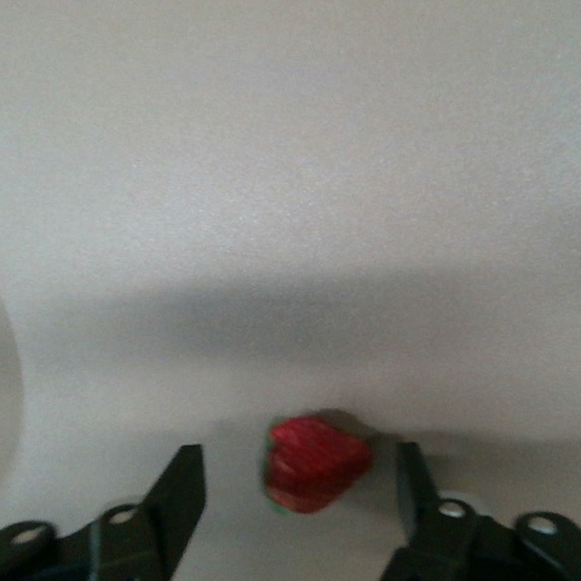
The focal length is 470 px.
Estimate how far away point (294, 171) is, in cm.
16.1
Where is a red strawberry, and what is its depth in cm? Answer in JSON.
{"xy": [318, 460], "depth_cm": 15.4}
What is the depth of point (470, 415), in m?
0.15
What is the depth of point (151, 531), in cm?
10.8
